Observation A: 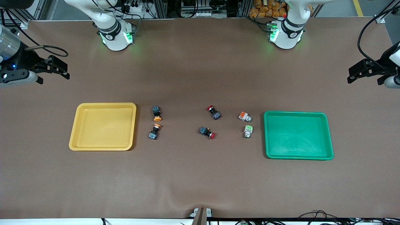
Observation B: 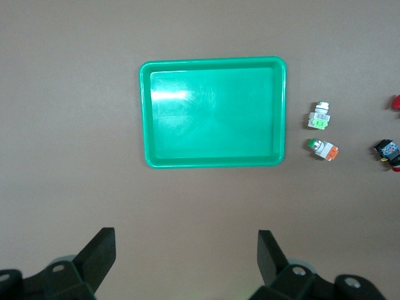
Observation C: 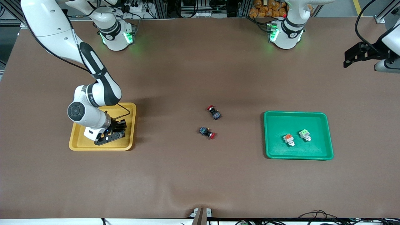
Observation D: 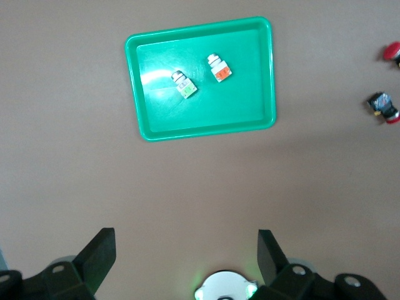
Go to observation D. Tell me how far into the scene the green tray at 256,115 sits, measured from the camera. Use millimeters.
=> 610
